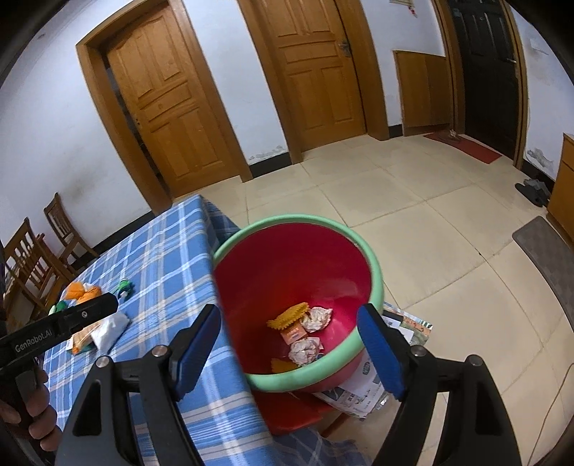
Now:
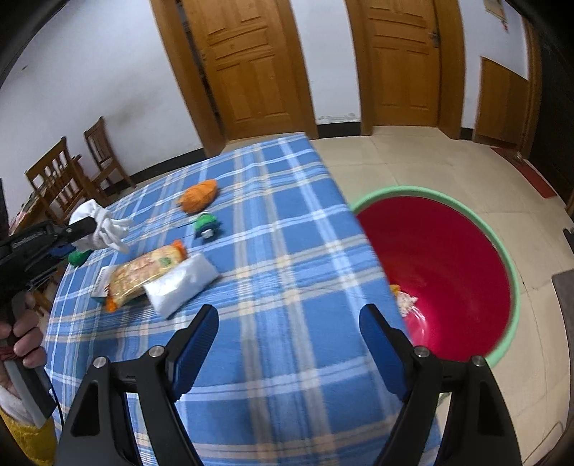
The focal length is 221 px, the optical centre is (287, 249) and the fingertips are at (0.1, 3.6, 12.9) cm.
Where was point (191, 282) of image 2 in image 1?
[113, 327]
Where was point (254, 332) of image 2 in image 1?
[144, 352]
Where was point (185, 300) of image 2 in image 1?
[115, 340]
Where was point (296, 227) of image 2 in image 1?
[171, 279]
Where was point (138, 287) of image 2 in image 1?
[88, 335]
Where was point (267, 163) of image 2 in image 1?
[166, 230]
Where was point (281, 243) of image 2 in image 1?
[162, 292]
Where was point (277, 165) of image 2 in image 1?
[172, 230]
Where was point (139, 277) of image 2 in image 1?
[88, 329]
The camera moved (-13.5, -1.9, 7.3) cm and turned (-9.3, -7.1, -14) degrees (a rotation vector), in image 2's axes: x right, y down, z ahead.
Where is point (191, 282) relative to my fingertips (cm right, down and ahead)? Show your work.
In image 1: (113, 327)
Lens distortion: too large to triangulate
Estimated depth ≈ 17.4 cm
Right of the camera ≈ -8.2 cm
Down from the camera ≈ 2.8 cm
From the fingertips = (right, down, depth) − fingertips = (-8.2, 2.8, 17.4) − (0.1, 3.6, 12.9) = (-8.3, -0.8, 4.5) cm
Between the fingers? no
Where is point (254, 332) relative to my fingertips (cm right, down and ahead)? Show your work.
In image 1: (144, 352)
Lens distortion: too large to triangulate
Estimated depth ≈ 15.8 cm
Right of the camera ≈ -2.5 cm
Down from the camera ≈ 6.4 cm
From the fingertips = (right, down, depth) − fingertips = (-2.5, 6.4, 15.8) − (0.1, 3.6, 12.9) = (-2.6, 2.8, 2.9) cm
Between the fingers? no
